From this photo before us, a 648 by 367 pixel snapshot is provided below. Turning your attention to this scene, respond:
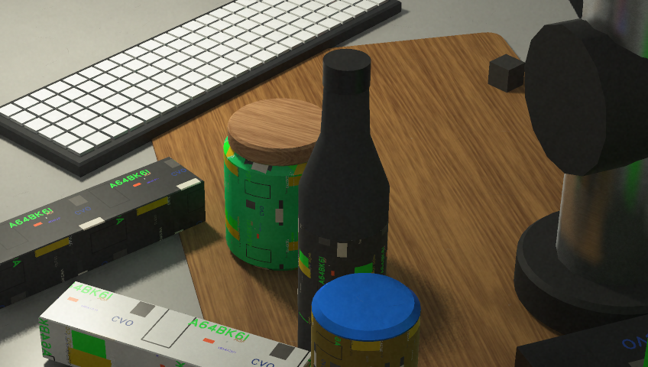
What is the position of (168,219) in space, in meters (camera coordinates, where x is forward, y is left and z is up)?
(1.142, 0.121, -0.028)

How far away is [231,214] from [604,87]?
12.33 inches

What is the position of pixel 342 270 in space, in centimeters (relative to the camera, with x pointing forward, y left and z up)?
(95.8, -1.2, -5.7)

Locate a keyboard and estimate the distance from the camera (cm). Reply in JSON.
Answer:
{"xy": [178, 76], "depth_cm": 134.9}

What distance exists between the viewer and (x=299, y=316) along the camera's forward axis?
3.296 feet

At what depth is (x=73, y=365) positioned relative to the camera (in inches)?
39.87

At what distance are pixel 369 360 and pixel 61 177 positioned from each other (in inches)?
17.98

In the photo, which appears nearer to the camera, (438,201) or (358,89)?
(358,89)

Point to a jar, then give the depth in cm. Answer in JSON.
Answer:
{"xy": [267, 179], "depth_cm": 106.5}

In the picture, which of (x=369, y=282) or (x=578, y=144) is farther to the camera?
(x=578, y=144)

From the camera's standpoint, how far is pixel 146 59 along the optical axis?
1.38 metres

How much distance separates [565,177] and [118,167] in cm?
39.9

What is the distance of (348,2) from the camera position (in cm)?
148.8

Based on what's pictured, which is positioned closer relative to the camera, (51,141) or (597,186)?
(597,186)

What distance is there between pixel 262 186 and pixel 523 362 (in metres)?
0.23

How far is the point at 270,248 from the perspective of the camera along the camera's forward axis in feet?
3.60

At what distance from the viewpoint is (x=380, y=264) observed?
97.3 centimetres

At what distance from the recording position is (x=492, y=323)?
1063 mm

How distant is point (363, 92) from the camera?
91.0 centimetres
